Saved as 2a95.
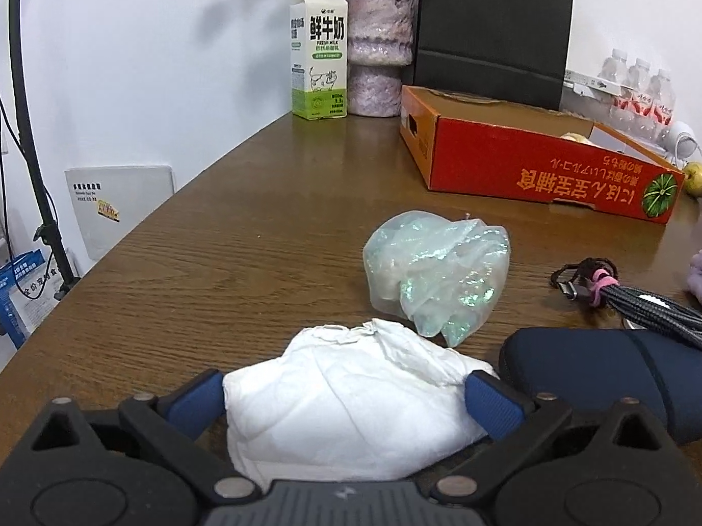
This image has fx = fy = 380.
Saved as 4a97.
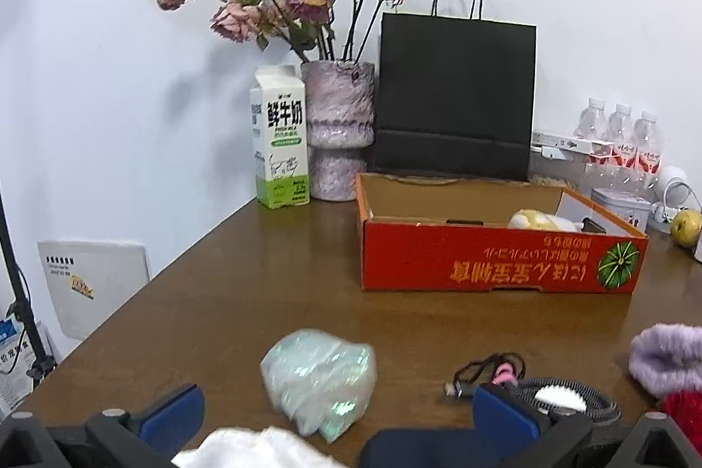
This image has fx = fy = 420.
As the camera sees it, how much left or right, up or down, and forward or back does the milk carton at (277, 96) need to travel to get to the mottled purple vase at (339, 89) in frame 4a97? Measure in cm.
Right 9.7 cm, up 1.8 cm, forward 1.3 cm.

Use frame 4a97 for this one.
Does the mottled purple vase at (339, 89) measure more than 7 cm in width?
Yes.

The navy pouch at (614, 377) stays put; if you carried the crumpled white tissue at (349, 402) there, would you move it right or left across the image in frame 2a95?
Right.

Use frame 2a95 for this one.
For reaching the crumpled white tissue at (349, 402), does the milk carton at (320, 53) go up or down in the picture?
Down.

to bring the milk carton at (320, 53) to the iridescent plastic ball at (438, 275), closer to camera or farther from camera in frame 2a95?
Closer.

